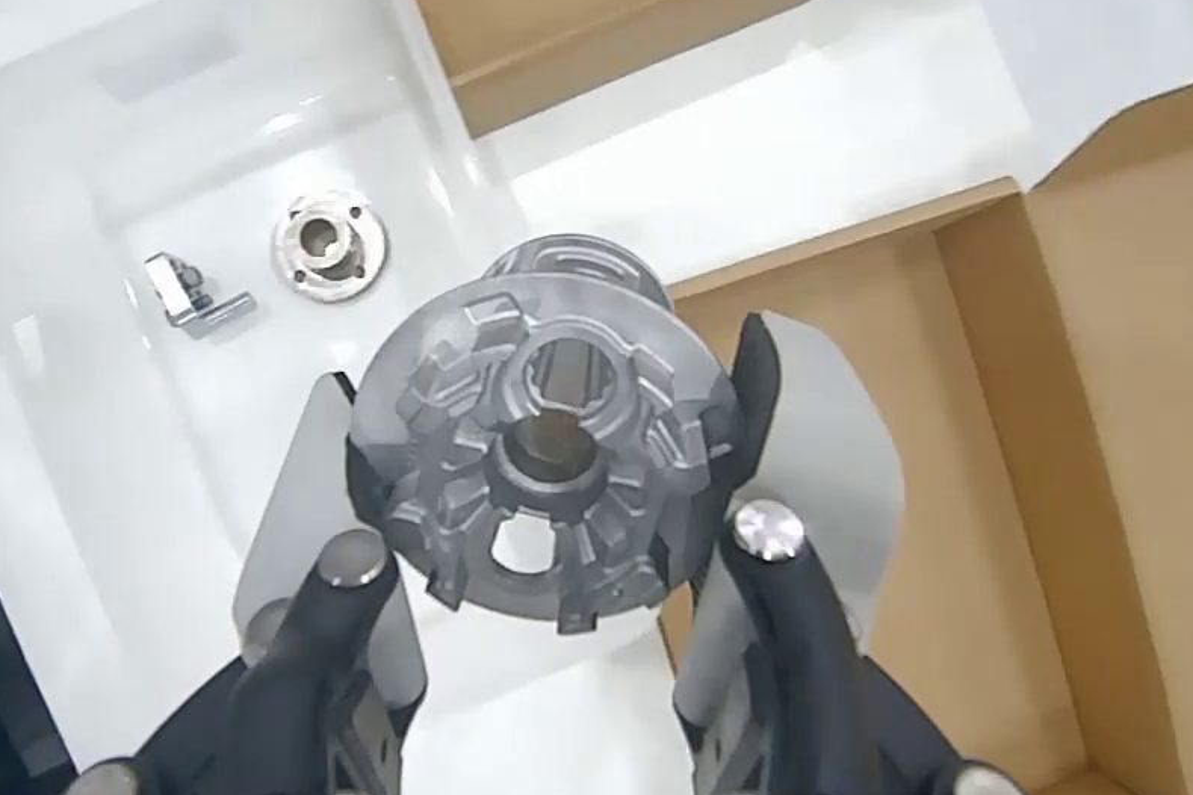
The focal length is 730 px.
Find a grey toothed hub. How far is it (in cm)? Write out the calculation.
Position in the image: (551, 389)
Edges: (441, 297), (663, 599)
Apparent size = sqrt((663 - 441)**2 + (599 - 297)**2) = 375 px
True size ~ 5.7 cm
Depth = focal length * true size / apparent size = 730 * 5.7 / 375 = 11.1 cm
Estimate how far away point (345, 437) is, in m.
0.103
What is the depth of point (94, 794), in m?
0.067
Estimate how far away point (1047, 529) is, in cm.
36.9
